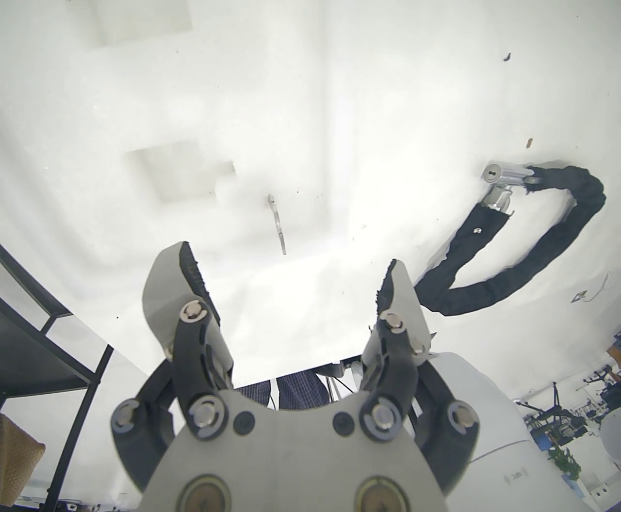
So is the spot at column 466, row 436 further from the camera than 10 cm, would you say?
No
So is the lock near column 502, row 176 further from the camera than 40 cm, would you say?
No
So is the key near column 277, row 223 further from the camera than 30 cm, would you say?
No
